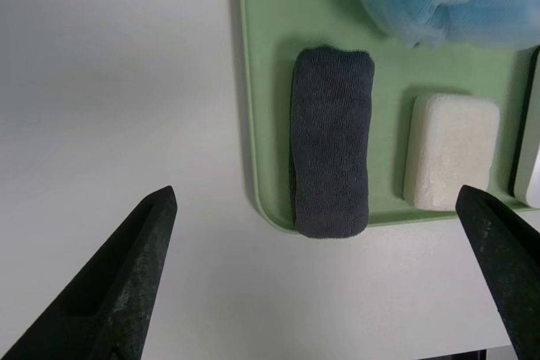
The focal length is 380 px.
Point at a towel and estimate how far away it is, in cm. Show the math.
Position in the image: (331, 142)
Edges: (326, 238), (333, 47)
Size in the image = sqrt((333 - 326)^2 + (238 - 47)^2) = 191 px
True size: about 12.5 cm
Depth = focal length * true size / size in the image = 380 * 12.5 / 191 = 24.9 cm
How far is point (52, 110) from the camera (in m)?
0.256
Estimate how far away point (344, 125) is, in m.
0.241
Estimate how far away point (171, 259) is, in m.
0.294
